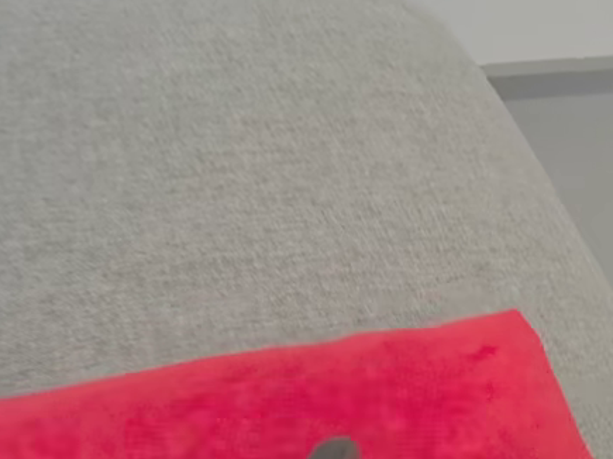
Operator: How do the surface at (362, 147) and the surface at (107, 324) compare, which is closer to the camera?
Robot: Of the surface at (362, 147) and the surface at (107, 324), the one in front from the camera's view is the surface at (107, 324).
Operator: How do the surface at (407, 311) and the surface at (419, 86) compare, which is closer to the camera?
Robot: Of the surface at (407, 311) and the surface at (419, 86), the one in front from the camera's view is the surface at (407, 311).
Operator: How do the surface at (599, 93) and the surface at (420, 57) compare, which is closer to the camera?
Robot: Of the surface at (599, 93) and the surface at (420, 57), the one in front from the camera's view is the surface at (420, 57).
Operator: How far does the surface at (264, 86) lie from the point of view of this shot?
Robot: The surface at (264, 86) has a depth from the camera of 12.1 inches.
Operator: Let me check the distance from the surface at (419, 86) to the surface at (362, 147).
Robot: The direct distance between the surface at (419, 86) and the surface at (362, 147) works out to 2.0 inches.
